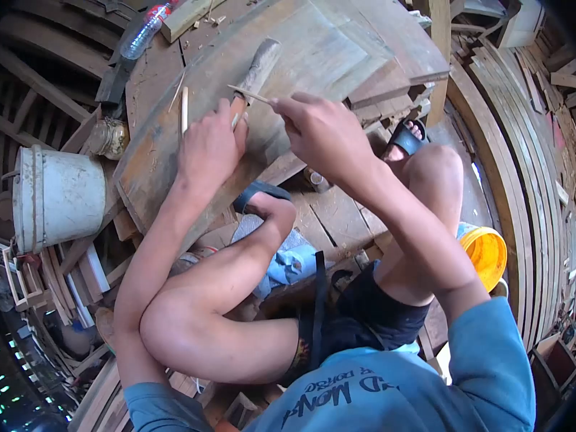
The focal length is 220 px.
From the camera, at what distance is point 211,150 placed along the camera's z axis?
243 millimetres

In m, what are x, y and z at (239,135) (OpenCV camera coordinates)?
(-0.062, -0.107, 0.273)

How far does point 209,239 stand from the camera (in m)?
1.087

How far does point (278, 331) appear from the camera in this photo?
1.155 feet

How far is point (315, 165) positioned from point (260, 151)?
0.380 feet

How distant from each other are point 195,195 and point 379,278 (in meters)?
0.338

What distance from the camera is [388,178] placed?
0.218m

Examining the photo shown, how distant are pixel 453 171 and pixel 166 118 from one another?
48.5 cm

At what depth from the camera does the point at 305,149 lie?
0.216m

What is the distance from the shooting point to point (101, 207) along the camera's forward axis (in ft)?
1.540

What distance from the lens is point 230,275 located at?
0.319 metres

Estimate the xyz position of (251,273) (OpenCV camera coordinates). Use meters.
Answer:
(-0.060, 0.097, 0.360)

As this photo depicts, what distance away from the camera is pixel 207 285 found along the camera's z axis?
0.917ft

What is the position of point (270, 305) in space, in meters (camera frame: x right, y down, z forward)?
(-0.044, 0.238, 0.553)

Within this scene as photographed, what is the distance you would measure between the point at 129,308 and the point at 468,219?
1.274m

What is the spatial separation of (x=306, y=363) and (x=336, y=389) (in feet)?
0.686

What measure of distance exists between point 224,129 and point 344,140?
0.467 feet

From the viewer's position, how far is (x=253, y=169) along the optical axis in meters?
0.321
